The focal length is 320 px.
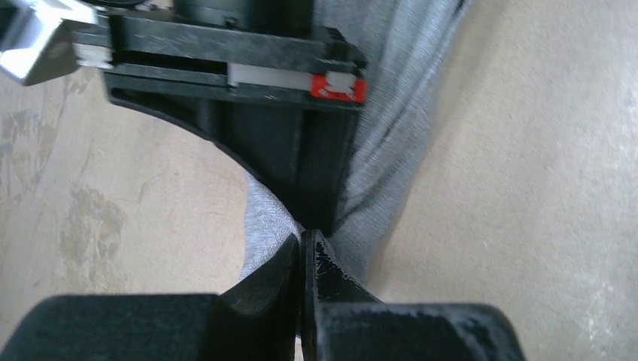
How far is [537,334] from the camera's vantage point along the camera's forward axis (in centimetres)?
15.2

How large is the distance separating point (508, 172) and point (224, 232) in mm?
180

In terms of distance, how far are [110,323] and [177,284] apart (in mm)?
239

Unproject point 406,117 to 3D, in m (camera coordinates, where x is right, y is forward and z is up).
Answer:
(0.042, 0.162, 0.033)

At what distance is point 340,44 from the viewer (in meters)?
0.109

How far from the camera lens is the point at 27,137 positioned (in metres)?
0.334

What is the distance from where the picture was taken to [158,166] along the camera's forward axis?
255 millimetres

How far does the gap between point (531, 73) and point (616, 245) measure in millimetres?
87

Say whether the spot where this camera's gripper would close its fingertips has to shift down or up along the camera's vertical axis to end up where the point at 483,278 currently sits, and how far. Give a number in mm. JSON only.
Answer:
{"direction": "down", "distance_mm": 23}

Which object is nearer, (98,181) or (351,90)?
(351,90)

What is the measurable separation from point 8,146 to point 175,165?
0.825 feet

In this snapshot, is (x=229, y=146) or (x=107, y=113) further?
(x=107, y=113)

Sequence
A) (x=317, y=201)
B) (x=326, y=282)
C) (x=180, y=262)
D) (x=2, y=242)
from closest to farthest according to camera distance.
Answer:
1. (x=326, y=282)
2. (x=317, y=201)
3. (x=180, y=262)
4. (x=2, y=242)

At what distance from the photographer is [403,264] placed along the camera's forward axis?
177 millimetres

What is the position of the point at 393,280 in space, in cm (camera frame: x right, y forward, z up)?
(3.9, 17.9, -5.4)

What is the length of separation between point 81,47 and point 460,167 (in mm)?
165

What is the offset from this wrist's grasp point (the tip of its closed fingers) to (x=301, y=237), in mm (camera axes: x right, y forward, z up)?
(-2, -8, 2)

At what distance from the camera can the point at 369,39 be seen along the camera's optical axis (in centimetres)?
17.1

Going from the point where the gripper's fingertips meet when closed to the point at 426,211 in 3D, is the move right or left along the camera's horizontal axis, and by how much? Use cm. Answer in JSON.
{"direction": "right", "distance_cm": 6.3}

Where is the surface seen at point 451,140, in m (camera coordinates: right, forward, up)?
(0.067, 0.170, 0.023)

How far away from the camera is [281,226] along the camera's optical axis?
144 mm

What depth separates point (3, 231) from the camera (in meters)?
0.348

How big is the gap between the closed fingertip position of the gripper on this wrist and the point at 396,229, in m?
0.058

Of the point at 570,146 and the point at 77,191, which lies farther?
the point at 77,191

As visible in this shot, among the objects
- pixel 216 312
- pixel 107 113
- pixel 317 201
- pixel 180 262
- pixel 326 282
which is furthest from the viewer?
pixel 107 113

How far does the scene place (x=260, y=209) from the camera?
150mm

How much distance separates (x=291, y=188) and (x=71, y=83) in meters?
0.286
